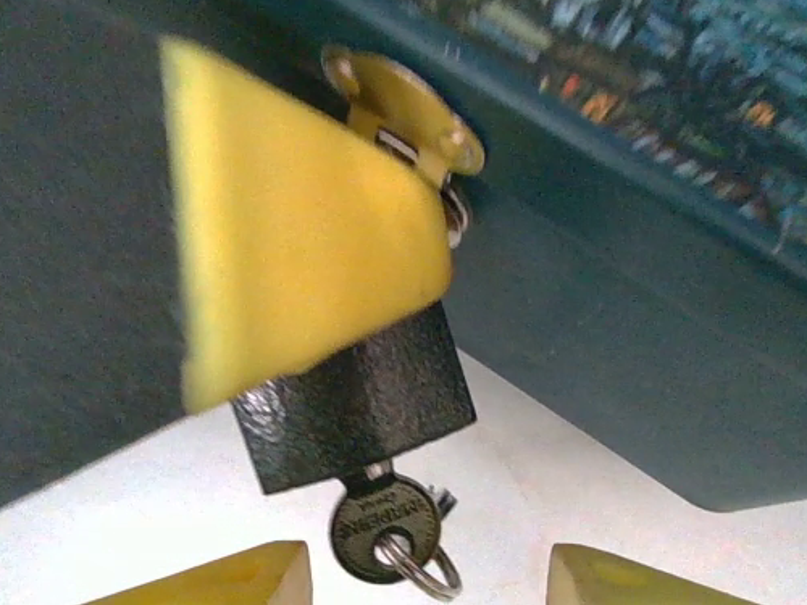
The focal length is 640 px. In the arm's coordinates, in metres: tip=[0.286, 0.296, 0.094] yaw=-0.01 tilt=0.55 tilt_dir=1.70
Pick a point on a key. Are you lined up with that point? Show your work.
Key: at (384, 529)
Where the gripper would land: (430, 573)
Offset right in the picture ≈ -0.006 m
Offset up in the picture ≈ 0.007 m
Picture right, in the arm's axes = (cos(yaw), sin(yaw)) = (cos(-0.01), sin(-0.01)) = (1.000, -0.010)
Picture up, in the arm's axes = (-sin(yaw), cos(yaw)) = (0.010, 1.000)
Move = offset right × picture right + offset up × picture up = -0.006 × (1.000, -0.010) + 0.007 × (0.010, 1.000) = (-0.006, 0.007) m
New position = tip + move = (0.286, 0.296) + (-0.006, 0.007) = (0.280, 0.303) m
Length of the move = √((-0.006)² + 0.007²) = 0.009 m
Lined up (within 0.02 m)? 0.009 < 0.02, so yes
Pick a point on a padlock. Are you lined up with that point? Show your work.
Padlock: at (360, 412)
Where the gripper would land: (430, 573)
Offset right in the picture ≈ -0.008 m
Offset up in the picture ≈ 0.024 m
Picture right, in the arm's axes = (cos(yaw), sin(yaw)) = (cos(-0.01), sin(-0.01)) = (1.000, -0.010)
Picture up, in the arm's axes = (-sin(yaw), cos(yaw)) = (0.010, 1.000)
Move = offset right × picture right + offset up × picture up = -0.008 × (1.000, -0.010) + 0.024 × (0.010, 1.000) = (-0.008, 0.024) m
New position = tip + move = (0.286, 0.296) + (-0.008, 0.024) = (0.278, 0.320) m
Length of the move = √((-0.008)² + 0.024²) = 0.025 m
Lined up (within 0.02 m)? 0.025 ≥ 0.02, so no
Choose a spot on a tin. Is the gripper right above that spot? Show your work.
Tin: at (717, 268)
Where the gripper would land: (430, 573)
Offset right in the picture ≈ 0.033 m
Offset up in the picture ≈ 0.039 m
Picture right, in the arm's axes = (cos(yaw), sin(yaw)) = (cos(-0.01), sin(-0.01)) = (1.000, -0.010)
Picture up, in the arm's axes = (-sin(yaw), cos(yaw)) = (0.010, 1.000)
Move = offset right × picture right + offset up × picture up = 0.033 × (1.000, -0.010) + 0.039 × (0.010, 1.000) = (0.033, 0.039) m
New position = tip + move = (0.286, 0.296) + (0.033, 0.039) = (0.319, 0.335) m
Length of the move = √(0.033² + 0.039²) = 0.051 m
Lined up (within 0.02 m)? 0.051 ≥ 0.02, so no
